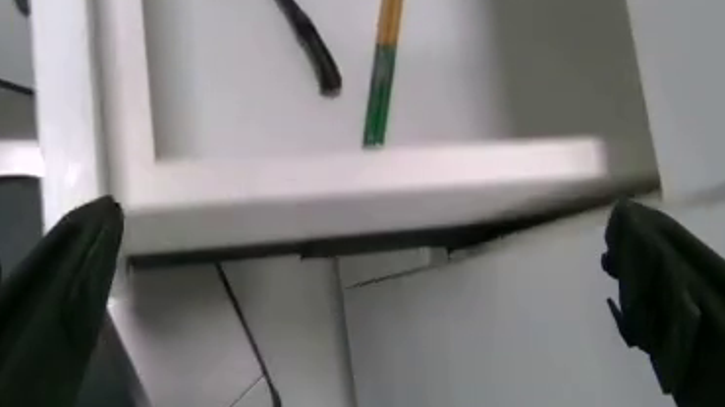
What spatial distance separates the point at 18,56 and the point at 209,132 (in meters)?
0.458

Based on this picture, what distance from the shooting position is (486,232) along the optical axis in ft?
1.252

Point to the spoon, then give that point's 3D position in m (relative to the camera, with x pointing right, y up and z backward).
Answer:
(305, 30), at (-0.036, 0.104, -0.395)

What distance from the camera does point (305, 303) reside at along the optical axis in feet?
2.260

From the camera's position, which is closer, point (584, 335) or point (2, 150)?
point (584, 335)

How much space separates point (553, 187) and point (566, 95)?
0.187 m

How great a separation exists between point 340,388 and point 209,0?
1.464ft

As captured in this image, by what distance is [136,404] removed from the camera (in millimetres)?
471

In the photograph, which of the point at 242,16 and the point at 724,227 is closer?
the point at 724,227

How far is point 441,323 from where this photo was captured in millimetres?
418

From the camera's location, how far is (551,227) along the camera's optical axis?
1.001 feet

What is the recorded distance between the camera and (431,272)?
43.2cm

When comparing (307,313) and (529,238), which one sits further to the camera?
(307,313)

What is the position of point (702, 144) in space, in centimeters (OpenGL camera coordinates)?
(11.0, 1.9, -21.8)

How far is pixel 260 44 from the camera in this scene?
0.395m

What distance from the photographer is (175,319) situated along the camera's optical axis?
495 millimetres

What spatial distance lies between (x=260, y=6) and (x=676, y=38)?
250 millimetres

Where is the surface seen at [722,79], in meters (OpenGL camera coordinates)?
(0.111, 0.038, -0.210)
